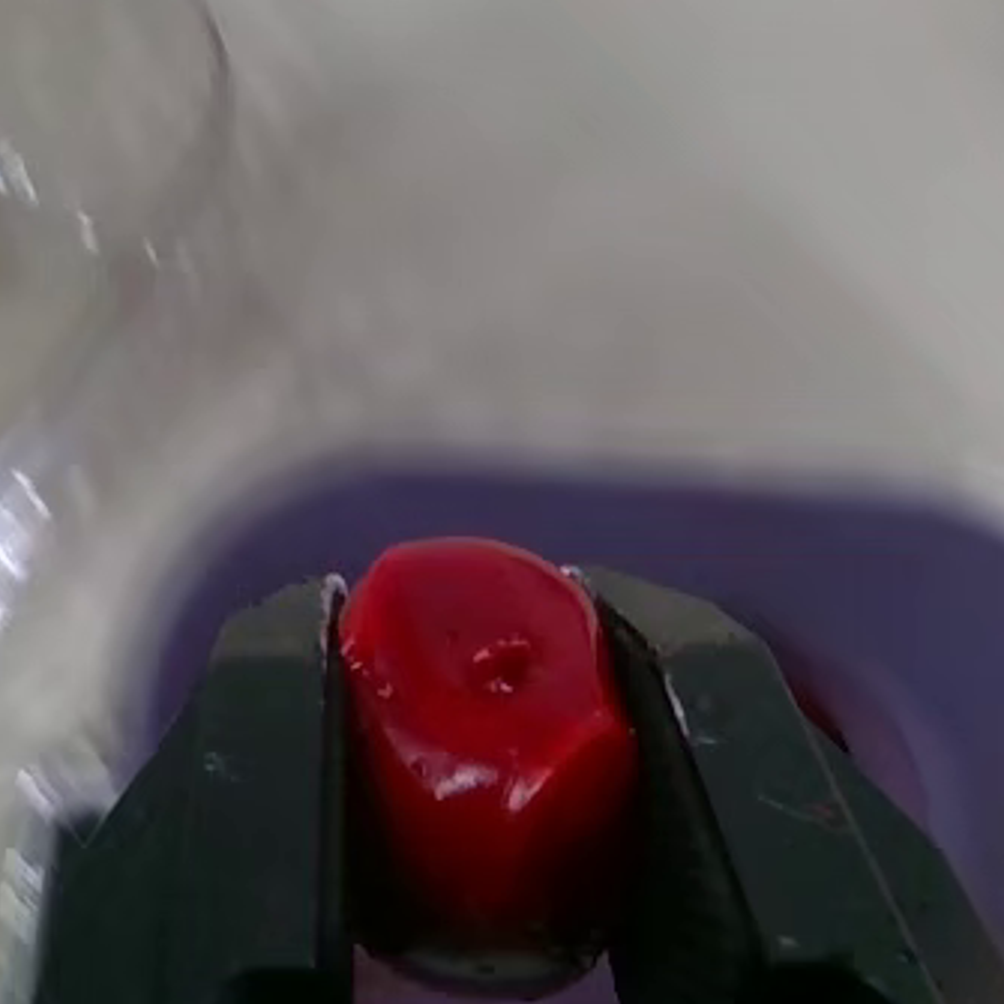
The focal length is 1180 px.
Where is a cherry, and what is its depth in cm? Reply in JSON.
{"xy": [490, 753], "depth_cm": 7.2}
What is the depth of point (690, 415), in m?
0.25
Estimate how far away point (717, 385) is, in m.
0.25
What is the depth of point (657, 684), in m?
0.07
